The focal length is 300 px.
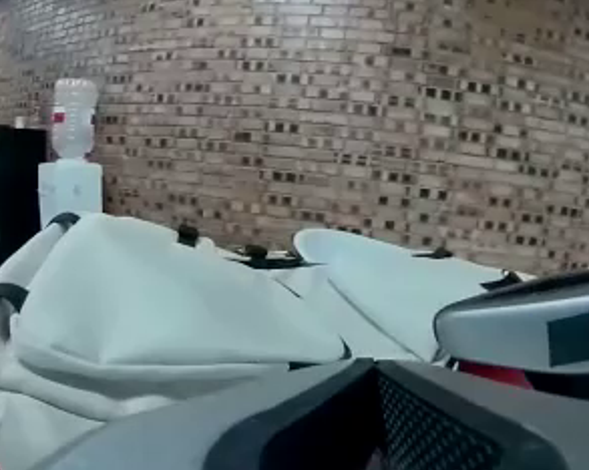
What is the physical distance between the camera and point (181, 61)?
1.511 meters

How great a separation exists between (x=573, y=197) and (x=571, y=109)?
1.515 ft

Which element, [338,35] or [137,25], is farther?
[137,25]

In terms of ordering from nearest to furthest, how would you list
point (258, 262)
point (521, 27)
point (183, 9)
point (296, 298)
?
point (296, 298)
point (258, 262)
point (521, 27)
point (183, 9)

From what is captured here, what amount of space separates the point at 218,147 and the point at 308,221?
60.7cm

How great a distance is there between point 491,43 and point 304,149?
1058mm

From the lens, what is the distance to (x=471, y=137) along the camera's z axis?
3.976 ft

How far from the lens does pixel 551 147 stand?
110.1 cm

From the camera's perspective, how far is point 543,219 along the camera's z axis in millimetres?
1191

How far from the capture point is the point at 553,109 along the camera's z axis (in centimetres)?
105.5

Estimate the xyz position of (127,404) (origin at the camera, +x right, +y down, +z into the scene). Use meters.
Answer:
(-0.097, 0.094, 0.158)

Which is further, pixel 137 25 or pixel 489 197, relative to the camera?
pixel 137 25

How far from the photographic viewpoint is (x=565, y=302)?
87 mm

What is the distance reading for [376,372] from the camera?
3.86 inches

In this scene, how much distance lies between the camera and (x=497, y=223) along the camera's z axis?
126.7 centimetres

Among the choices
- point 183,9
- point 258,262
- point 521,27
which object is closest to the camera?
point 258,262

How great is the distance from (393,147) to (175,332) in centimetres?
132.7

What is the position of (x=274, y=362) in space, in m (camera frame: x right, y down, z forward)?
(-0.017, 0.093, 0.219)

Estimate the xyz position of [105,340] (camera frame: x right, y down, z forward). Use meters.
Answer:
(-0.119, 0.065, 0.180)

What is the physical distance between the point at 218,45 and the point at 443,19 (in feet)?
3.732

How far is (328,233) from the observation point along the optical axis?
1.329 metres

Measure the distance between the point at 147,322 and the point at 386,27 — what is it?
1.522 meters

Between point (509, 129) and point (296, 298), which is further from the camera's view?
point (509, 129)
